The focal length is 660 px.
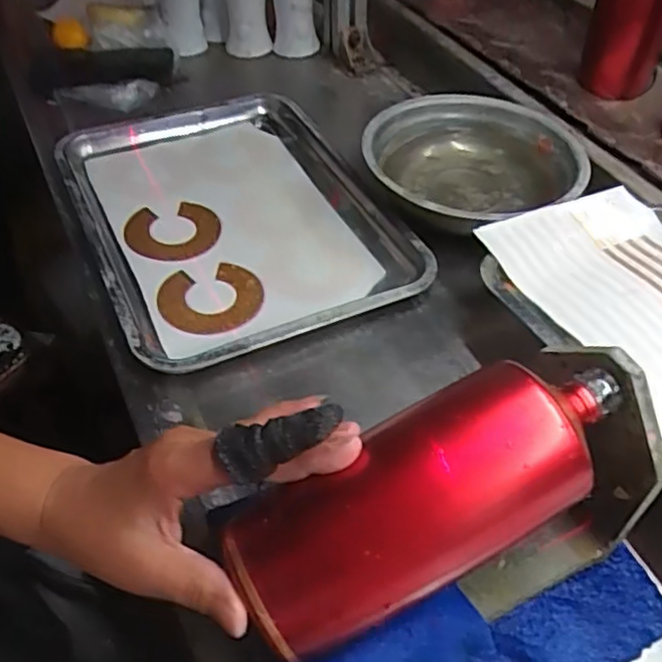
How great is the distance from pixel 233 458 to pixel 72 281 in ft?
3.756

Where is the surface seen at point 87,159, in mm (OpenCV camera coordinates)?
(-252, -177, 684)

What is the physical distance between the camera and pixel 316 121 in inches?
28.37

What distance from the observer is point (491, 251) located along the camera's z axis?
0.508 m

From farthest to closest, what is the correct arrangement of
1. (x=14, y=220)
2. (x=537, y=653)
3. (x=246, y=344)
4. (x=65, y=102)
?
(x=14, y=220) > (x=65, y=102) > (x=246, y=344) > (x=537, y=653)

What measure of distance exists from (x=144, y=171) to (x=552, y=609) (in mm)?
551

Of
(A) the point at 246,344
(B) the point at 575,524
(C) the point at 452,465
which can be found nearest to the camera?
(C) the point at 452,465

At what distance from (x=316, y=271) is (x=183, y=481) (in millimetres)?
320

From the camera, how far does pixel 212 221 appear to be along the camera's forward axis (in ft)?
2.041

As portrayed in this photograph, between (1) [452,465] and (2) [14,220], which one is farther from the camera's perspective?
(2) [14,220]

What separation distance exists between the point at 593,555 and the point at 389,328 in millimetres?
219

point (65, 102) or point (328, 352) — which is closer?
point (328, 352)

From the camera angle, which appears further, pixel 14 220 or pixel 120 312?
pixel 14 220

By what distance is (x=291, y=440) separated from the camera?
296 millimetres

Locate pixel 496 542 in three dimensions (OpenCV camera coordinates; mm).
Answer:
(77, 98, 307)

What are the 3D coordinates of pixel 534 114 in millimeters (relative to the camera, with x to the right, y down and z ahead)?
(213, -227, 693)

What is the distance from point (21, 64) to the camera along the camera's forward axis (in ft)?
2.765

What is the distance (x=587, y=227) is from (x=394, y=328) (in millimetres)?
172

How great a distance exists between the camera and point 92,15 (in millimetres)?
899

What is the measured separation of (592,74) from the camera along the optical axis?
0.698 metres

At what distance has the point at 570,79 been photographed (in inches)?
27.64

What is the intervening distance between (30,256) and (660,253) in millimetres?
1259

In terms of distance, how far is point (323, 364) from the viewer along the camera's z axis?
51.2 cm
